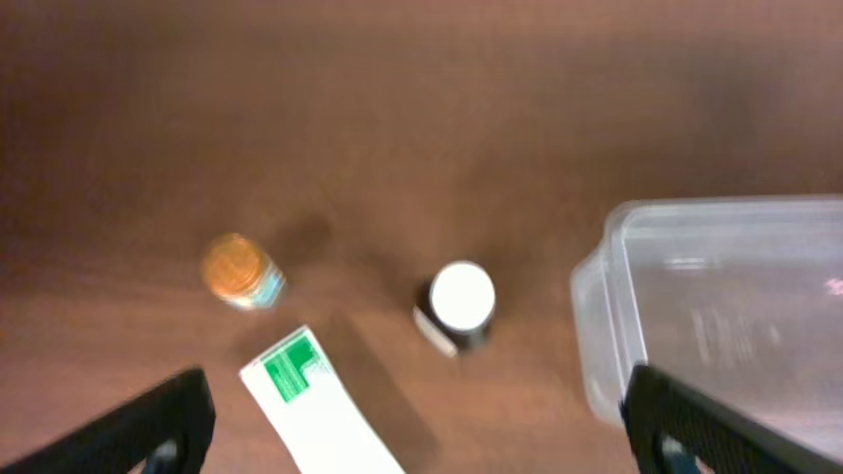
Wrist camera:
1. Reading the camera's view from left to right, is the gripper reached before the gold-lidded jar?
(A) no
(B) yes
A
2. A person stands opposite the camera, facing it. Is 'reach right from the gold-lidded jar' the right advice for getting the white cap at (461, 289)?
(A) no
(B) yes
A
